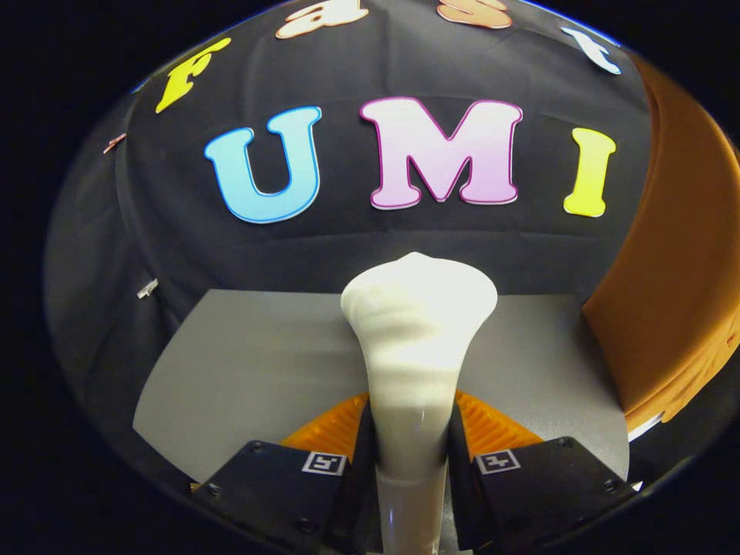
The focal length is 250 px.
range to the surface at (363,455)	7.5 cm
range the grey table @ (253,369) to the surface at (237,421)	7.0 cm
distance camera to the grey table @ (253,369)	23.3 cm
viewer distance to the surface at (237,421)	18.3 cm
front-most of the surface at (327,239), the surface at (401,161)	the surface at (401,161)
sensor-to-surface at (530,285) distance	66.6 cm
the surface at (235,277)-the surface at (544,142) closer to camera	the surface at (544,142)
